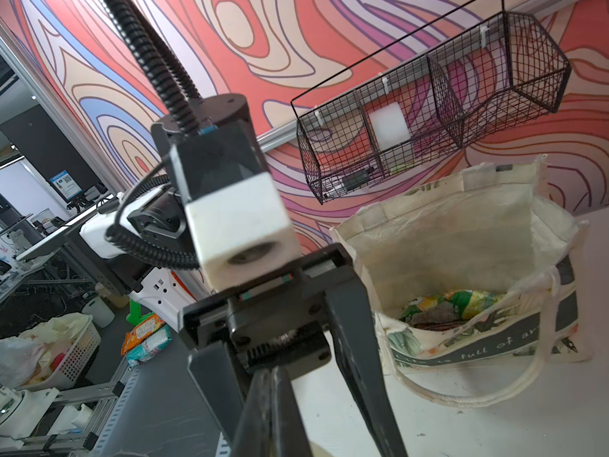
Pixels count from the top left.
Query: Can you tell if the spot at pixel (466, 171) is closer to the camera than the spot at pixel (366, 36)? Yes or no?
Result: yes
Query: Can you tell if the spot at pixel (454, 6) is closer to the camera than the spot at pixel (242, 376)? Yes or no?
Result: no
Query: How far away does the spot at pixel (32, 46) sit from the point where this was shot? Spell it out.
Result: fifty-three centimetres
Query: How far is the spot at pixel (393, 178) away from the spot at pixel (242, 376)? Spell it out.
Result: sixty centimetres
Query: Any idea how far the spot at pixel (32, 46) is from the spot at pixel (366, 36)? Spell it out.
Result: sixty-eight centimetres
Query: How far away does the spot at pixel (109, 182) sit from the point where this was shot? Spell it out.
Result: sixty-seven centimetres
